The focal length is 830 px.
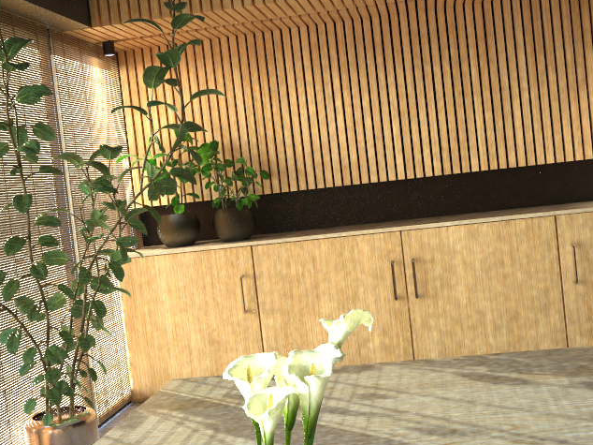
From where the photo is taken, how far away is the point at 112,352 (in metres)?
6.82

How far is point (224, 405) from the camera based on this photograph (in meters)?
3.11

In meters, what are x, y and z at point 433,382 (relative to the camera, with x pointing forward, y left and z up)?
(3.08, -0.51, -0.60)

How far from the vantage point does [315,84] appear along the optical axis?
24.0ft

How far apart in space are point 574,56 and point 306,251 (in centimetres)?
289

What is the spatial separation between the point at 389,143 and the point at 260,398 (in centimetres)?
584

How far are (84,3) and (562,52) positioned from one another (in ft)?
12.8

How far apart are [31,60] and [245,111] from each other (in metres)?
2.06

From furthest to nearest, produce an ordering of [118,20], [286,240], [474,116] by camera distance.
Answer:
1. [474,116]
2. [286,240]
3. [118,20]

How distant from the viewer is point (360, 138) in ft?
23.8

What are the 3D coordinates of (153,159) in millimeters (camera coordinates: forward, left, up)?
(7185, 1226, 540)

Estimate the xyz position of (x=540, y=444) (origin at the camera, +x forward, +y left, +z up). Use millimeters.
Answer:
(2288, -678, -617)

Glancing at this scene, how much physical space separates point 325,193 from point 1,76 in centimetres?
309

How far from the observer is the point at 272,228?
301 inches

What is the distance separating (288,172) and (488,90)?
1.93 meters

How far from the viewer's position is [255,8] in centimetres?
633

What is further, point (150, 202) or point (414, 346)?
point (150, 202)

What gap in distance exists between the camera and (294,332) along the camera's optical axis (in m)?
6.86

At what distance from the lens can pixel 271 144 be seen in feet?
24.3

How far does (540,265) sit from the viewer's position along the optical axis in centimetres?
651

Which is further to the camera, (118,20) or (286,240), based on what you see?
(286,240)

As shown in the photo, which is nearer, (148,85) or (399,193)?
(148,85)

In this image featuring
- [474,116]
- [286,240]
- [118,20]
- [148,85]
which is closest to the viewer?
[148,85]
